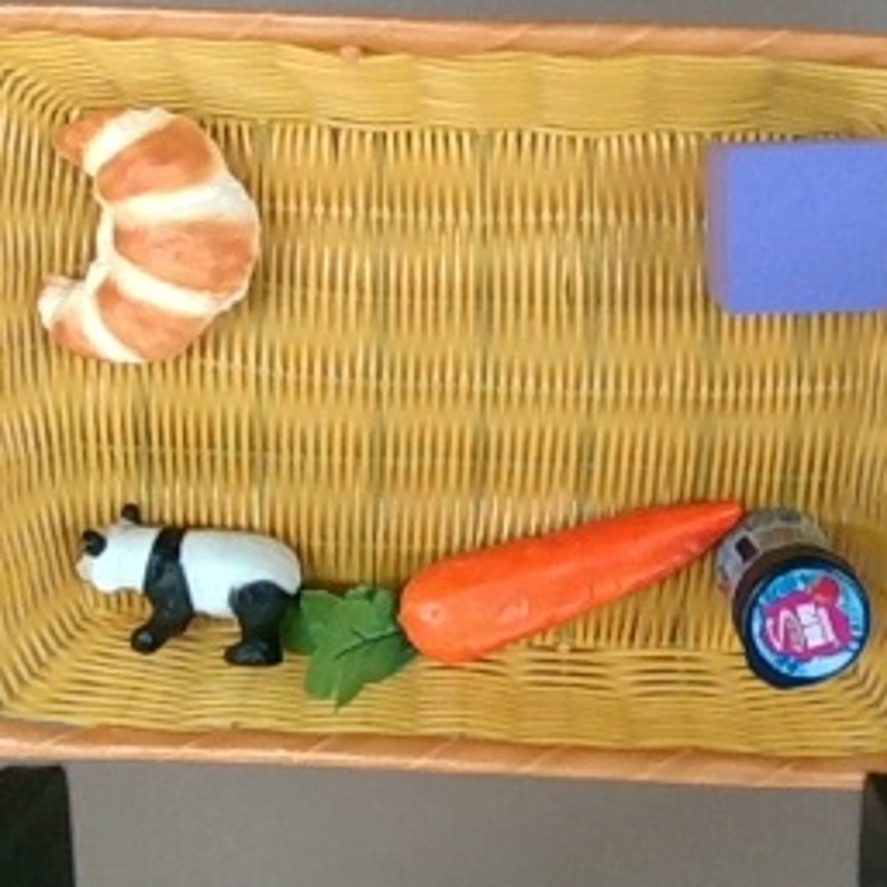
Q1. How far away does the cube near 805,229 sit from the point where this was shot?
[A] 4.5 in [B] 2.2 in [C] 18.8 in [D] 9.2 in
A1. C

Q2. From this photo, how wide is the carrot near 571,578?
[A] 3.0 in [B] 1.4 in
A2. B

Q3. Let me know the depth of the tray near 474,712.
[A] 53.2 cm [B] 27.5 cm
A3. A

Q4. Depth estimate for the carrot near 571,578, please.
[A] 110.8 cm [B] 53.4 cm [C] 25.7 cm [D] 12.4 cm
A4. B

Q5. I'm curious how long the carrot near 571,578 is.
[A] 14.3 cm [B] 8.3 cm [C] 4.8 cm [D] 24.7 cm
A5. A

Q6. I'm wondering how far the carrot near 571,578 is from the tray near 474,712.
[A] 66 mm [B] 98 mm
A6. A

